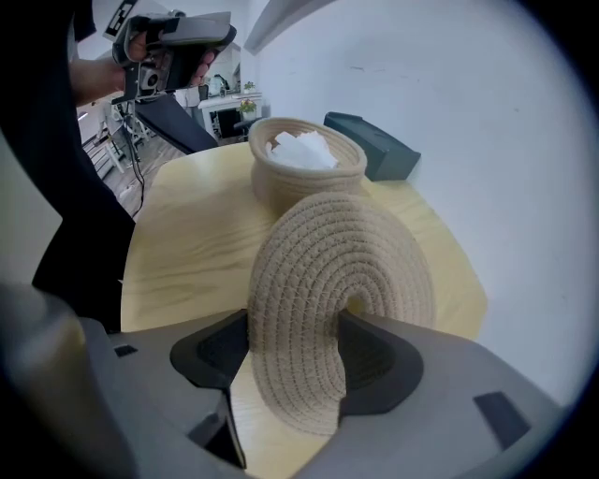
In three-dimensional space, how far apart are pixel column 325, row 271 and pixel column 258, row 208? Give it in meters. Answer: ~0.156 meters
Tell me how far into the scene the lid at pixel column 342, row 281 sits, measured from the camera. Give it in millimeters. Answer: ~91 millimeters
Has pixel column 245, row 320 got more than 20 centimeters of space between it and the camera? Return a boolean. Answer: false
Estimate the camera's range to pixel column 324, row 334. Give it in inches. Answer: ~3.2 inches
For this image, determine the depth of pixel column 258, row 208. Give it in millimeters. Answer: ~206 millimeters
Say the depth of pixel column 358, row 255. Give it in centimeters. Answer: ~9.4 centimeters
